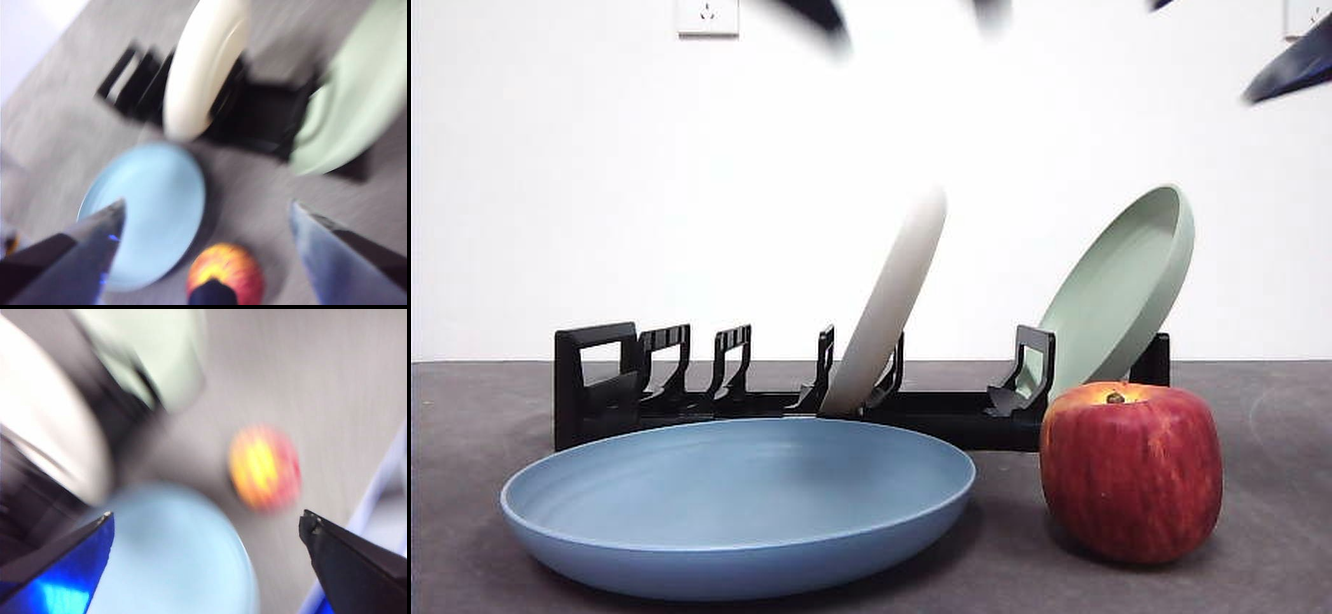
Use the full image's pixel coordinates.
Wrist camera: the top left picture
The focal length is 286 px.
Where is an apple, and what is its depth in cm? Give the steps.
Pixel: (226, 274)
Opposite edges: (192, 266), (263, 279)
Span in the image = √((263 − 192)² + (279 − 266)²) = 72 px
True span ≈ 7.0 cm
Depth = focal length × true span ÷ span in the image = 286 × 7.0 ÷ 72 = 27.8 cm
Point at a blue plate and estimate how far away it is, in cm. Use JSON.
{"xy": [149, 205], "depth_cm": 40.5}
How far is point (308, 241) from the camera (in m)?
0.114
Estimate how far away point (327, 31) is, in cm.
44.3
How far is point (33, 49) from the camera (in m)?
0.785
